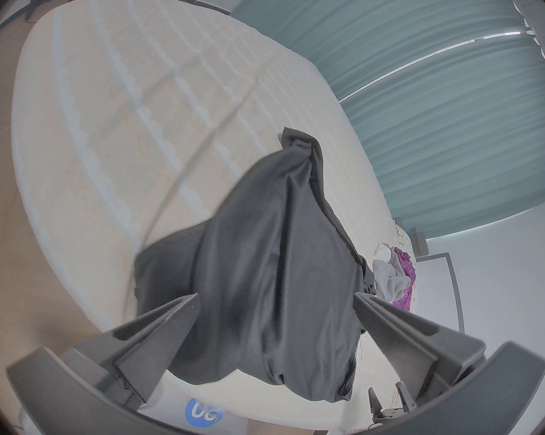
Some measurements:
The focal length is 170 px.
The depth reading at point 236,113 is 9.5 inches.
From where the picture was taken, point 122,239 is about 4.5 inches away.
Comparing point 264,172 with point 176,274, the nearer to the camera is point 176,274.
